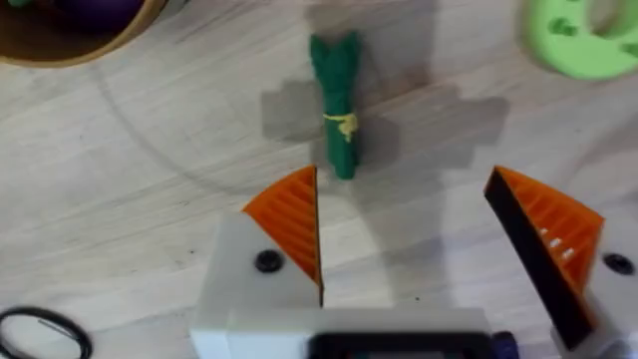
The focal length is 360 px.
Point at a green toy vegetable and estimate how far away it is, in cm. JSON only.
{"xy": [335, 59], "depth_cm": 24.4}
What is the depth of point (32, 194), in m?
0.319
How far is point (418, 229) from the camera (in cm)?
31.0
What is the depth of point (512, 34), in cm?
25.0
